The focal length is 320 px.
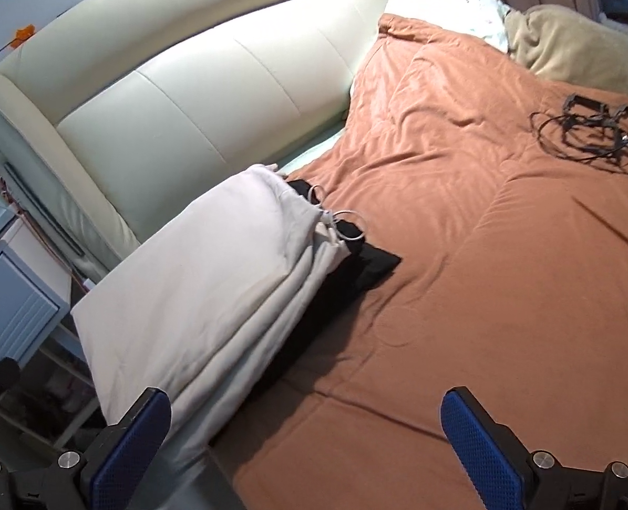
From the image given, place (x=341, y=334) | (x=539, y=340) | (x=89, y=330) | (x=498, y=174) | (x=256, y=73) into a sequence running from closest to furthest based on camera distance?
(x=539, y=340) < (x=341, y=334) < (x=89, y=330) < (x=498, y=174) < (x=256, y=73)

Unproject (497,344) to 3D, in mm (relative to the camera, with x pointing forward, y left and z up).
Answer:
(230, -153, -69)

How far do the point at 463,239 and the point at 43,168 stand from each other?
782 millimetres

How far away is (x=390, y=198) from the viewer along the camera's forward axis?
0.440 metres

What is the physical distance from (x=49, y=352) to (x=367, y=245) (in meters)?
0.767

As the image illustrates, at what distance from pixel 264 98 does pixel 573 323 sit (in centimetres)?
81.6

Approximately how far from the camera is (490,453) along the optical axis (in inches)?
2.56

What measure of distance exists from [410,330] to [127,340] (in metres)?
0.301

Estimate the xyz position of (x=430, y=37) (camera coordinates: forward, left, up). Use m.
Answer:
(0.629, -0.283, 0.546)

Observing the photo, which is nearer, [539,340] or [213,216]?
[539,340]

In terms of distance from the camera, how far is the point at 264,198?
1.312 ft

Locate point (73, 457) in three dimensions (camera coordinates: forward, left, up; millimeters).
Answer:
(54, 62, -49)

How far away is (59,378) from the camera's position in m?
0.659

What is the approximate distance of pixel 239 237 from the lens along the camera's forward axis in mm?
368

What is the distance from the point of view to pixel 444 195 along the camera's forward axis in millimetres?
408

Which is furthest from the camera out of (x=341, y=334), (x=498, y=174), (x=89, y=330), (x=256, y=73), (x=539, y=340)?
(x=256, y=73)

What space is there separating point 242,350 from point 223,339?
0.023 metres

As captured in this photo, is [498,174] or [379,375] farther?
[498,174]

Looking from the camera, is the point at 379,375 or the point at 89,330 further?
the point at 89,330

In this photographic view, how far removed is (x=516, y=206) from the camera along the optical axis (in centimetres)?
34.5

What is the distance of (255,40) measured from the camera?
0.719 metres

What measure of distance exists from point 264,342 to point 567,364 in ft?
0.862

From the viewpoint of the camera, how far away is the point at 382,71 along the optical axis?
25.05 inches
